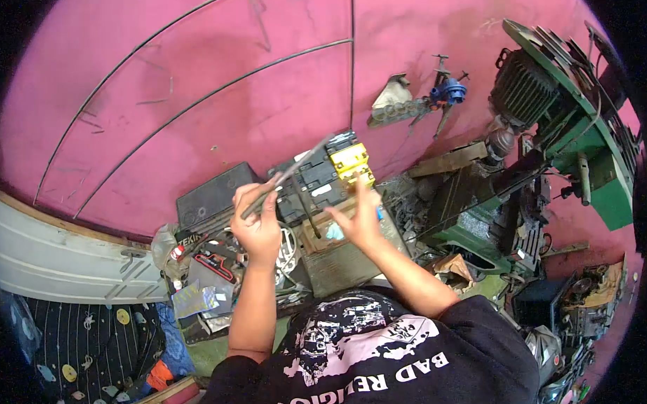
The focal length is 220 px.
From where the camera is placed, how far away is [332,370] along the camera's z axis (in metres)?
0.22

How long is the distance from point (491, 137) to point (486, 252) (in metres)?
1.02

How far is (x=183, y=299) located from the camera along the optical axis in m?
0.67

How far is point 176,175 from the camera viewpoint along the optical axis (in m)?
0.58

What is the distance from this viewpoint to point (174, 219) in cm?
77.9

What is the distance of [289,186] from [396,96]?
461 millimetres

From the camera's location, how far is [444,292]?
360 millimetres

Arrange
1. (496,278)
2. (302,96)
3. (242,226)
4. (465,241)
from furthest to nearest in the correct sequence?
(496,278) → (465,241) → (302,96) → (242,226)

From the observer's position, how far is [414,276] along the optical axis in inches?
15.11

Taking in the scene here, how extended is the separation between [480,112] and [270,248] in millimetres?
2127

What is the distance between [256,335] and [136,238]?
781 millimetres

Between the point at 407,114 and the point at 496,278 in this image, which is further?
the point at 496,278

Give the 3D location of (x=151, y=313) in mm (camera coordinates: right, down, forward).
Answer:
(-1666, 1081, 1385)

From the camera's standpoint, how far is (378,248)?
407 mm

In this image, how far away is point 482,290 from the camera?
1.33 meters

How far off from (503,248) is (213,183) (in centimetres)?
144.0

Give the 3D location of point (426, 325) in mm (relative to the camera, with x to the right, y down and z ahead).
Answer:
(155, 183, 256)

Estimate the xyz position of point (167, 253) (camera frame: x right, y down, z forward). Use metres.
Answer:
(-0.672, 0.222, 0.733)

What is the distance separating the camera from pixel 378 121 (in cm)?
55.1

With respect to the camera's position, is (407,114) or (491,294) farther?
(491,294)

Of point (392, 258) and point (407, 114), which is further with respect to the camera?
point (407, 114)

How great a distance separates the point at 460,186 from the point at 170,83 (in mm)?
1327

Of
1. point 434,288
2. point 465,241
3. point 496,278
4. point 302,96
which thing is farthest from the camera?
point 496,278
